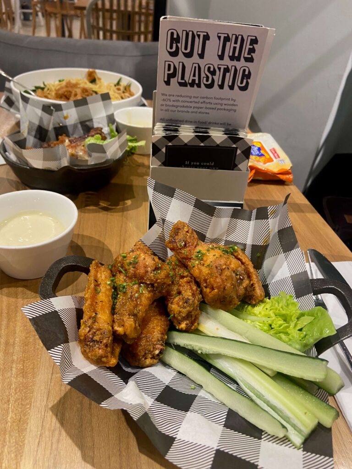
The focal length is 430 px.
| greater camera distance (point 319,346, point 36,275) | point 36,275 |
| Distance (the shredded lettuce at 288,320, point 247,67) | 23 centimeters |
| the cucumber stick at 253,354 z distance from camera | 32 centimeters |
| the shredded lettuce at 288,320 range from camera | 35 centimeters |
